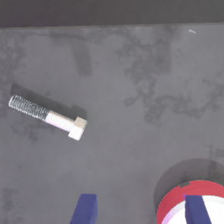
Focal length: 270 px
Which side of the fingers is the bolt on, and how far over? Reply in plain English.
Should be 8.1 cm left.
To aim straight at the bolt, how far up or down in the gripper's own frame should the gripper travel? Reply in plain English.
You need 3.3 cm up.
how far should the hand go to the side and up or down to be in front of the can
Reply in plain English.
The offset is 6.9 cm right and 4.7 cm down.
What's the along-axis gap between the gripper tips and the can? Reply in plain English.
6.3 cm or so.
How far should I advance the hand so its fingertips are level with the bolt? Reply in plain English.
I'd say 7.9 cm.
